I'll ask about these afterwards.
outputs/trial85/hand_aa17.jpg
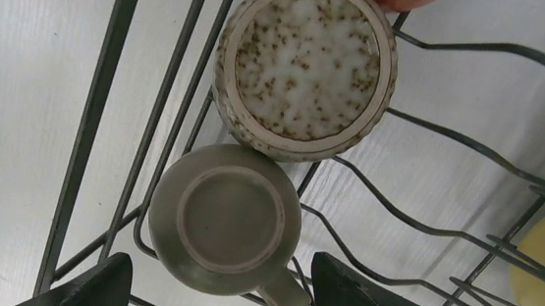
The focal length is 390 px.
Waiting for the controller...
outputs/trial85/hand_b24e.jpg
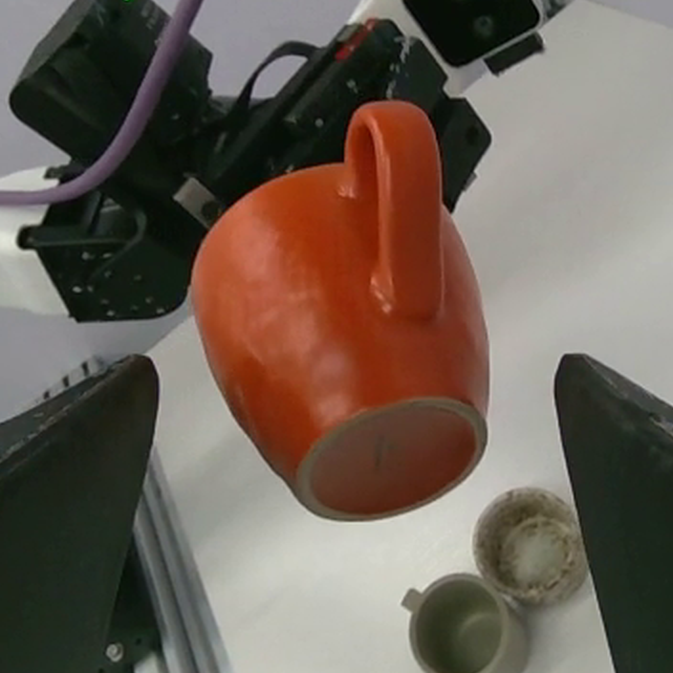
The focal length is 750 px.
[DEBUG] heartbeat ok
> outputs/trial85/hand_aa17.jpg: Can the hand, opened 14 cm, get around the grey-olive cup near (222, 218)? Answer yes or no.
yes
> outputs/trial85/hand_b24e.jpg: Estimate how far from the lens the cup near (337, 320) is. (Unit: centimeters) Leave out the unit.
13.4
